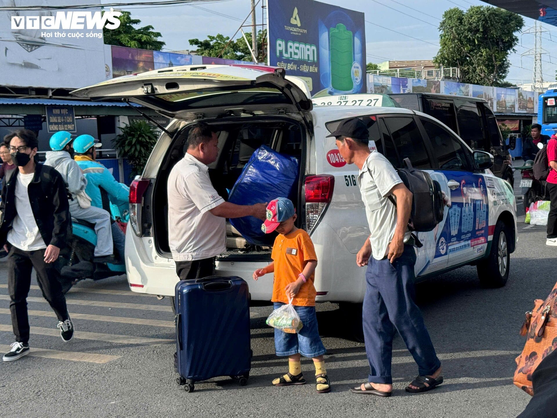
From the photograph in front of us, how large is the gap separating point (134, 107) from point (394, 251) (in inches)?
95.1

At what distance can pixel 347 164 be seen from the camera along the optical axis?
491 centimetres

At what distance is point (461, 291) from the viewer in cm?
706

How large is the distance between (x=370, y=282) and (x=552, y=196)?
614 centimetres

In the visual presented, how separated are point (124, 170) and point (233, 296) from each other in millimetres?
19015

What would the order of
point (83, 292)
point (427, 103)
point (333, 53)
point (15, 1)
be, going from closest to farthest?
1. point (83, 292)
2. point (427, 103)
3. point (15, 1)
4. point (333, 53)

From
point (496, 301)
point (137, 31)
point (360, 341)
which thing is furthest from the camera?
point (137, 31)

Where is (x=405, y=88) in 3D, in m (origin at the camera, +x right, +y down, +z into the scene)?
(7.57, -7.15, 39.16)

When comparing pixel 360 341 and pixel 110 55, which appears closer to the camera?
pixel 360 341

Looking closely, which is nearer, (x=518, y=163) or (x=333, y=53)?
(x=333, y=53)

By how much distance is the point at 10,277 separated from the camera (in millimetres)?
5301

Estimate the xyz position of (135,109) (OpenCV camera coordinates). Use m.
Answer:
(-1.11, -0.77, 5.09)

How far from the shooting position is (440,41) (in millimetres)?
61281

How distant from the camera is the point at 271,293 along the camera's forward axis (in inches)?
188

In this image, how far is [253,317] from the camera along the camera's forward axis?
6352mm

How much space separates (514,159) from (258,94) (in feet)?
130

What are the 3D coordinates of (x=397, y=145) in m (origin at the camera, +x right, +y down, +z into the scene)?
(1.02, -0.55, 5.63)

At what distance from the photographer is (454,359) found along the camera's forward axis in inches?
191

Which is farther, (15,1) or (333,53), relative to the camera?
(333,53)

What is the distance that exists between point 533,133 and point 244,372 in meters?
12.5

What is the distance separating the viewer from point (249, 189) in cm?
514

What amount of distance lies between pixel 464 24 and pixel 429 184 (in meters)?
59.0

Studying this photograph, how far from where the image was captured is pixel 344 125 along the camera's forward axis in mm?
4109
